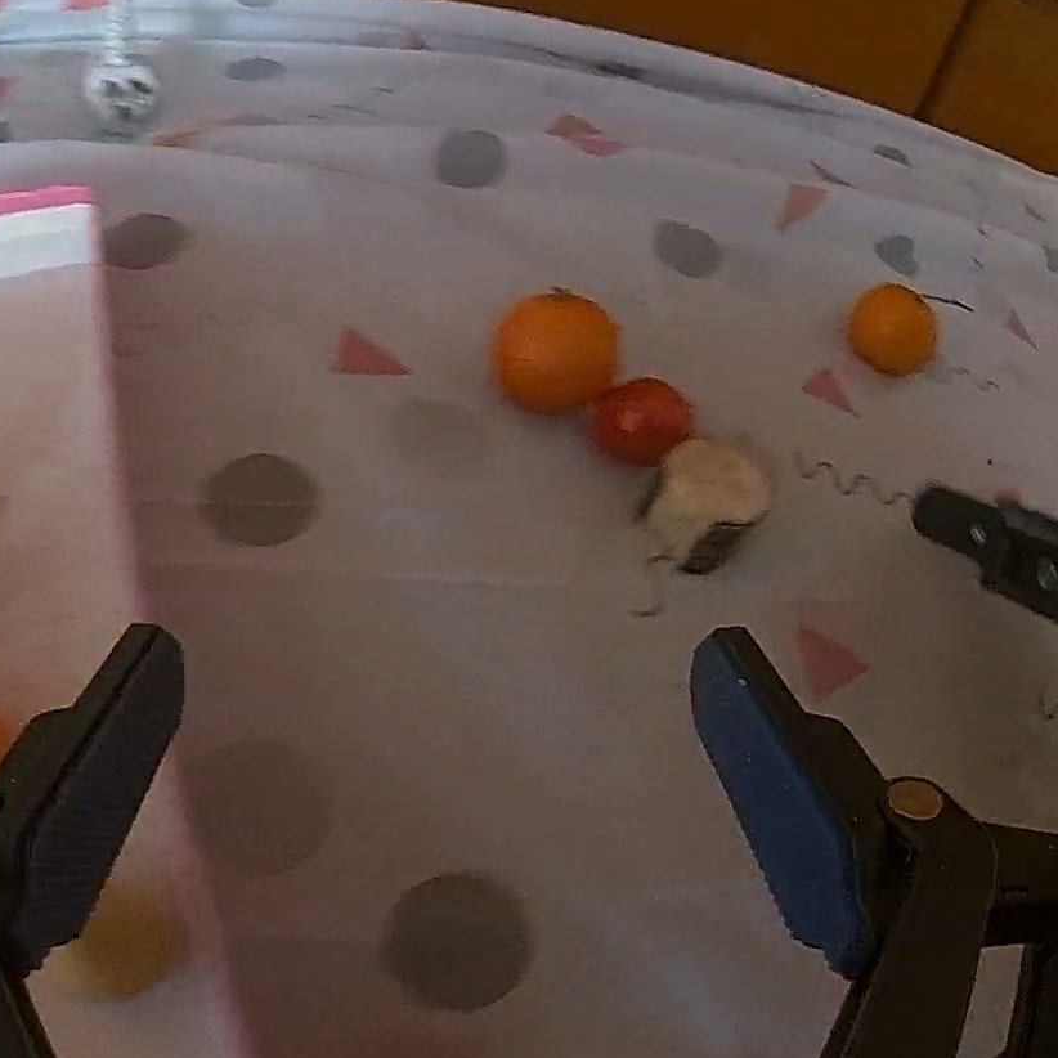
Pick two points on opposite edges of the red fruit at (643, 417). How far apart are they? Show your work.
Actual size ≈ 2.9 cm
Opposite edges: (606, 455), (674, 387)
Size in pixels = √((674 - 606)² + (455 - 387)²) = 96 px
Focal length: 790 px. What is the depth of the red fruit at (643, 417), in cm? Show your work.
Depth = focal length · actual size / size in pixels = 790 · 2.9 / 96 = 23.9 cm
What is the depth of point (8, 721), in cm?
15.0
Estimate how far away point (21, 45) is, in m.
0.363
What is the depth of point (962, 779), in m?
0.178
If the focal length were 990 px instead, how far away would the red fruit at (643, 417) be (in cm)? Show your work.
Depth = focal length · actual size / size in pixels = 990 · 2.9 / 96 = 29.9 cm
